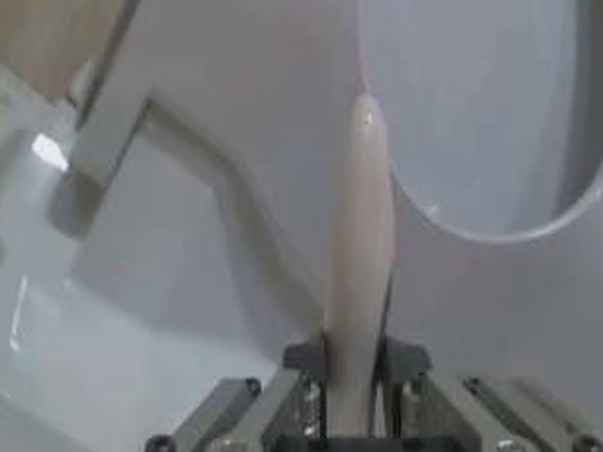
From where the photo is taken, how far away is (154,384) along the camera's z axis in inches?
13.56

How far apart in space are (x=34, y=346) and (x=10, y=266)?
0.041 metres

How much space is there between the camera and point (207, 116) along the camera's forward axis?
35.1 cm

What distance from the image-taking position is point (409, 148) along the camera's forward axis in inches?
16.62

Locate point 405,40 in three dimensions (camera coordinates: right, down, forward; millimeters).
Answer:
(70, -96, 429)

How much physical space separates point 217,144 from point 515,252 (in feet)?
0.618

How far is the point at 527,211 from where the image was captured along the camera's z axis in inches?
17.41

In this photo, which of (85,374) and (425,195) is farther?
(425,195)

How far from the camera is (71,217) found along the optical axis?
0.358 metres

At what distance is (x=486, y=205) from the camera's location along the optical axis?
43.7 cm

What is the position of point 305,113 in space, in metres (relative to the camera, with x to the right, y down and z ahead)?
(0.001, -0.047, 0.352)

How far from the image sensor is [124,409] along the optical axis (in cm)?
32.6

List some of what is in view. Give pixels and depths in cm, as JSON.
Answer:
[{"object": "raised lid", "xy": [482, 18], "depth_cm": 45.5}]

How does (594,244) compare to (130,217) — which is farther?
(594,244)

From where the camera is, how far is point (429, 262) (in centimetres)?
37.9

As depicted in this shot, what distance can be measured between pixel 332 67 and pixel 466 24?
0.490ft

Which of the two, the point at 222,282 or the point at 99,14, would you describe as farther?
the point at 99,14

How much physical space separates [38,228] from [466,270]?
0.245 metres
